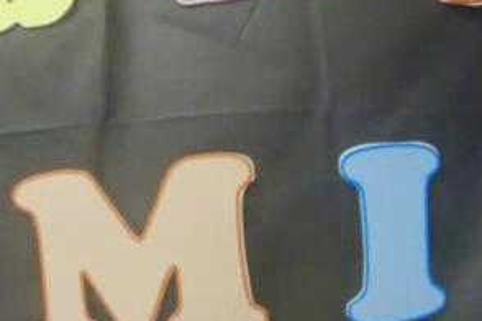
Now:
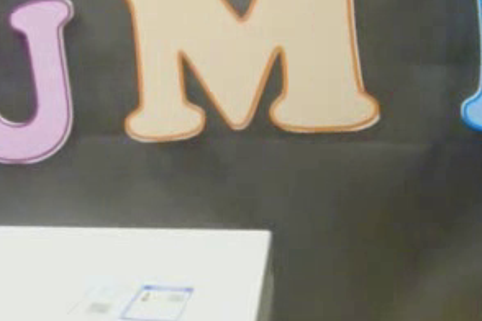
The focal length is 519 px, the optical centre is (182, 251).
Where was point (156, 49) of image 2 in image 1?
[59, 268]
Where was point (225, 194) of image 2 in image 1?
out of view
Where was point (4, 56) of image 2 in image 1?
out of view
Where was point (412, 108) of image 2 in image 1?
[300, 313]
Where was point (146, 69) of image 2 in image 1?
[51, 287]
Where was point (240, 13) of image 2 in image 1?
[137, 233]
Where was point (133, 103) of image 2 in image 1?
[39, 319]
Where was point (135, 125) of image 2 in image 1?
out of view
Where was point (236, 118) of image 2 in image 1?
out of view
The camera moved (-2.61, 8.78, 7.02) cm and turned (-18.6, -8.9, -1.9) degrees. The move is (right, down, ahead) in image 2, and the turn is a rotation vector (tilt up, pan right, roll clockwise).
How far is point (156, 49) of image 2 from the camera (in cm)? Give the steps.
Same point in image 1: (59, 268)
Lens distortion: too large to triangulate
Estimated depth ≈ 67.0 cm
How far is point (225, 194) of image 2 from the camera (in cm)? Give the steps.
Same point in image 1: out of view, so can't triangulate
Estimated depth ≈ 72.5 cm
